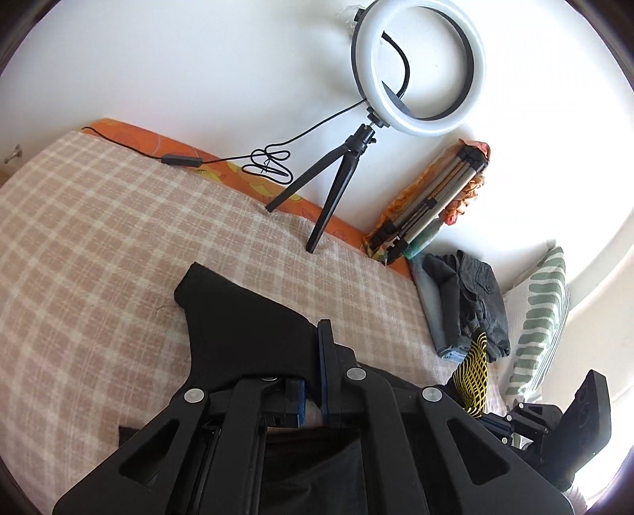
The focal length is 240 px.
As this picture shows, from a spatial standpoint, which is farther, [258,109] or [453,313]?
[453,313]

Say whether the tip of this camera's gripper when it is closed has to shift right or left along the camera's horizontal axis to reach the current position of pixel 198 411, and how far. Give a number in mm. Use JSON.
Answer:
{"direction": "left", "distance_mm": 35}

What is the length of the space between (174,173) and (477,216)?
0.635 metres

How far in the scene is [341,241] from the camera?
0.435m

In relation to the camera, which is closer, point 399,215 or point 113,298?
point 113,298

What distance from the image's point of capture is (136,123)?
32.3 centimetres

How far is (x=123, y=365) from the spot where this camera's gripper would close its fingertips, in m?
0.164

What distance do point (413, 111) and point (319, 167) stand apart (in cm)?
19.7

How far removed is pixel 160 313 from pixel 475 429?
0.237m

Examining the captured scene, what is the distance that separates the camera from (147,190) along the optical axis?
0.853 ft

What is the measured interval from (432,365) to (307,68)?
54.5 centimetres

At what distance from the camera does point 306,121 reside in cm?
35.8

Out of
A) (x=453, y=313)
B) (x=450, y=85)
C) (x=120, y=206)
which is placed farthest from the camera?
(x=453, y=313)

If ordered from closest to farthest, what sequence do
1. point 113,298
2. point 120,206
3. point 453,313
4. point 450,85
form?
point 113,298 < point 120,206 < point 450,85 < point 453,313

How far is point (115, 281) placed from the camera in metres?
0.177

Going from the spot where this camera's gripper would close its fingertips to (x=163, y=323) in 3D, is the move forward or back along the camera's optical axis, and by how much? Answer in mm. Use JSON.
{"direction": "forward", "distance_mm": 56}

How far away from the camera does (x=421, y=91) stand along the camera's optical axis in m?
0.299

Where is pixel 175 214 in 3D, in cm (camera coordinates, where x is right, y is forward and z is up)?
(-17.1, 26.5, 6.0)

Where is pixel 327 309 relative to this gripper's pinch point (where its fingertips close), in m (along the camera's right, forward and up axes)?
(0.019, 0.185, -0.027)

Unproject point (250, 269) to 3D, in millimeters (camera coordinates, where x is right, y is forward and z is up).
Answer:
(-74, 284, -7)

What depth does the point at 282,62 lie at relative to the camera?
0.919ft

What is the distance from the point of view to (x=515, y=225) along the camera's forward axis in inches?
19.55

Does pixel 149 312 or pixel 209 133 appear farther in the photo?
pixel 209 133

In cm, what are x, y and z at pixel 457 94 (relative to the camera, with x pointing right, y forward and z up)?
(25.1, 29.0, 29.2)

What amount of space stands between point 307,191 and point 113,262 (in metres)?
0.362

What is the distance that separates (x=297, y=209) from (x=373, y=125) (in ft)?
0.663

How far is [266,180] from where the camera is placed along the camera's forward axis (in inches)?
17.30
